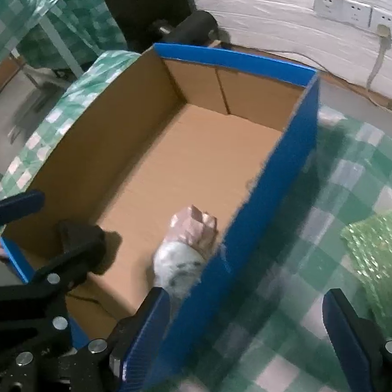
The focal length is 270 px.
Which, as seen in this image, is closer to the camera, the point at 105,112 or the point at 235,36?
the point at 105,112

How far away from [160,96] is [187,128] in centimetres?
6.5

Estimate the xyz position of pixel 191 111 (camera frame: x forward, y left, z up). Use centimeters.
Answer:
(38.8, 1.0, 12.4)

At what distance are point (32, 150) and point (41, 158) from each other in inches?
1.63

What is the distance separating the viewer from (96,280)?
31.1cm

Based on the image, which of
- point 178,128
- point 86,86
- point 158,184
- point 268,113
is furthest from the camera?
point 86,86

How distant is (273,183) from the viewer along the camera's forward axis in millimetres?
213

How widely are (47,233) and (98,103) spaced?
0.554ft

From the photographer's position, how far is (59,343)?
9.3cm

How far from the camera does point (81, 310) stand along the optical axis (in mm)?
232

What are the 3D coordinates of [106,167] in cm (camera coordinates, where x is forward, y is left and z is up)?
(34.9, 12.1, 3.9)

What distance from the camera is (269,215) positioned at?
256 mm

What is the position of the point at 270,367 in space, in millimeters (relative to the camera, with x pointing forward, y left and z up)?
(202, -62, -154)

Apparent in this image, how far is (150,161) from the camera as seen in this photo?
1.204 ft

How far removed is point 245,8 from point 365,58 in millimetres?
441

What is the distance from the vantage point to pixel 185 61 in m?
0.312

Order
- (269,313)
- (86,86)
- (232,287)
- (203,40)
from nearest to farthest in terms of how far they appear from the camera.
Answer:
(269,313) → (232,287) → (86,86) → (203,40)

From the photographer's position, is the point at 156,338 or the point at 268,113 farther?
the point at 268,113

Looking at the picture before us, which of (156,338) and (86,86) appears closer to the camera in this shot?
(156,338)

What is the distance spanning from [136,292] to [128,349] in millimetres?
230

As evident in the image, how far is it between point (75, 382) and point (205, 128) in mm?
342

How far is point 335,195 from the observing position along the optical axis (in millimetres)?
249

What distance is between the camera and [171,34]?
2.716ft
